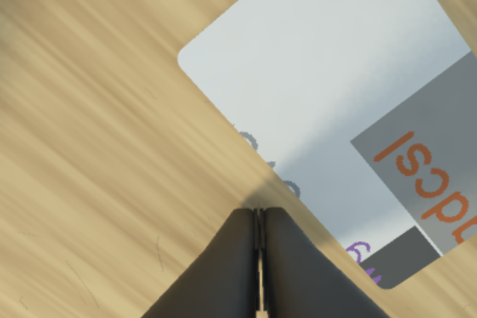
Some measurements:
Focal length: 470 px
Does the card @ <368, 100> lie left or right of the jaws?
Right, that's it.
